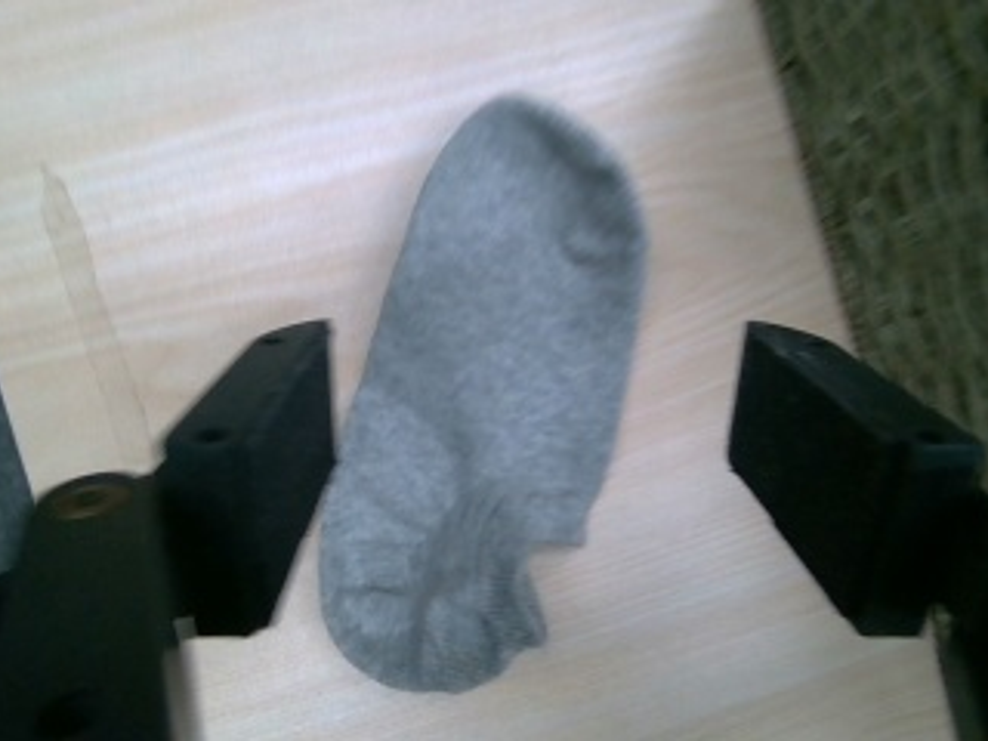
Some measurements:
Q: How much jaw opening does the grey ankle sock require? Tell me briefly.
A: Best guess: 7.4 centimeters.
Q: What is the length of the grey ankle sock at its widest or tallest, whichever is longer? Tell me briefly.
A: Maybe 16.1 centimeters.
